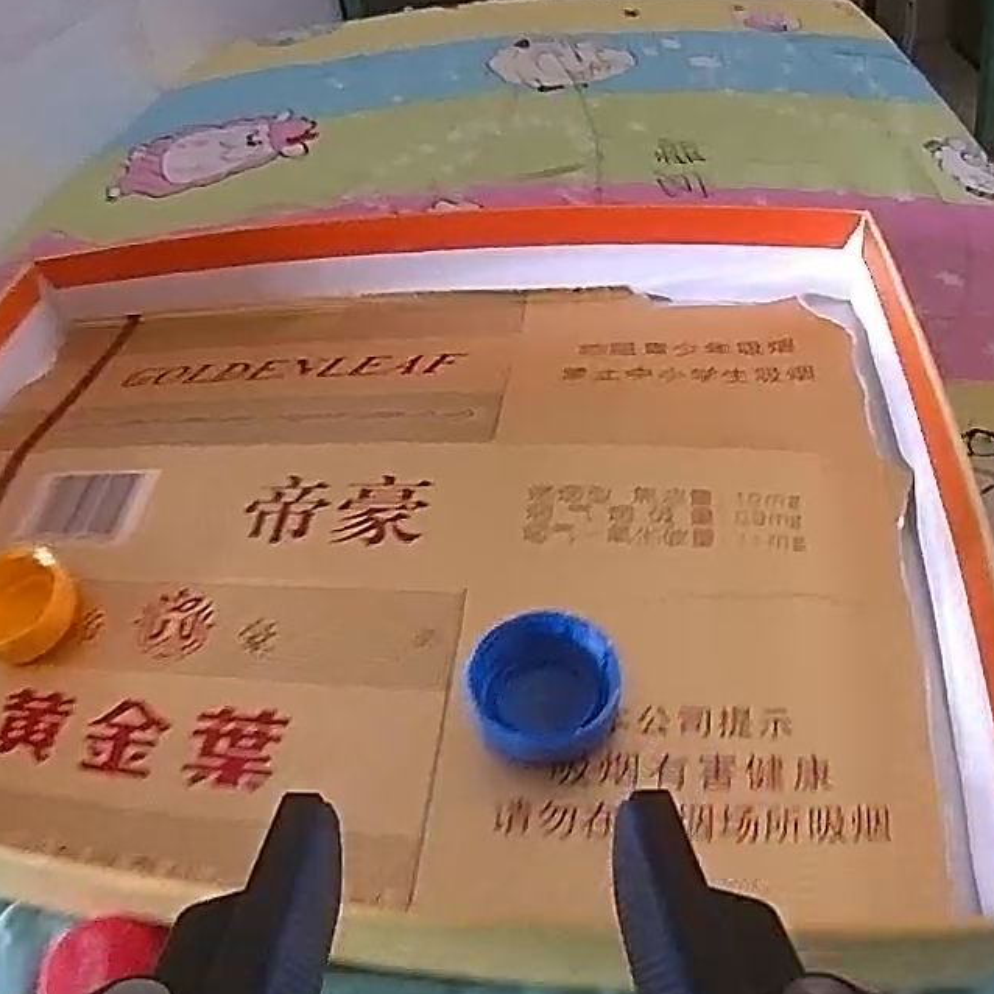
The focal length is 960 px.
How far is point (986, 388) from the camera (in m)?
0.26
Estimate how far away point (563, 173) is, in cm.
38.5
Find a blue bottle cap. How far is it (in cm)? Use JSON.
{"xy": [541, 675], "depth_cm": 19.9}
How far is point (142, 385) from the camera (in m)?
0.30
